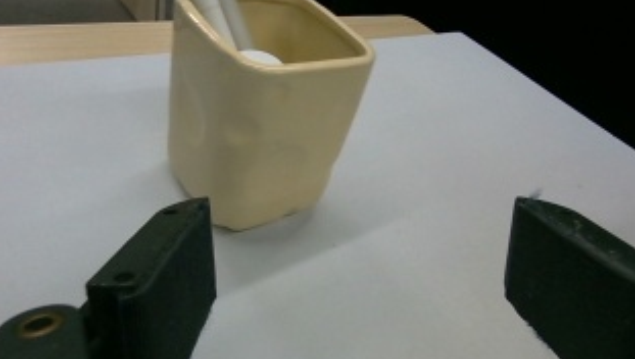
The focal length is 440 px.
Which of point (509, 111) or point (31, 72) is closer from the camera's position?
point (31, 72)

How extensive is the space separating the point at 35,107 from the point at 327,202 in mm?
205

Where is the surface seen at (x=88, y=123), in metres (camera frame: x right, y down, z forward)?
(-0.153, -0.037, 0.299)

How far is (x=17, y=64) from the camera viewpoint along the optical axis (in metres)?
0.357

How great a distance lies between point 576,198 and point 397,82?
206 mm

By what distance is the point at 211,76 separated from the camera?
0.656 ft

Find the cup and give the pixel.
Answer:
[264,123]

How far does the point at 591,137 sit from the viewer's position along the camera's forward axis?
495mm

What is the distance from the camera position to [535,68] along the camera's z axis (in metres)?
1.223

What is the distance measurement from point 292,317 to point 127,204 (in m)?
0.116

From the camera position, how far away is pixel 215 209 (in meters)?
0.245

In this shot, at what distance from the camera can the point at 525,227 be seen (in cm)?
9.0

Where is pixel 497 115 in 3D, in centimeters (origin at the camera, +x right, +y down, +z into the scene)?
(19.4, -6.9, 47.7)

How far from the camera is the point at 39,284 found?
20.8 cm

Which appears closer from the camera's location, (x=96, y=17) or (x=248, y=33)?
(x=248, y=33)

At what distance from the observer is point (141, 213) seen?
25.5 centimetres

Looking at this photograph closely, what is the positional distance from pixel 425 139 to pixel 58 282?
0.304 m

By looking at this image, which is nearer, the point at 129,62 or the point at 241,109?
the point at 241,109
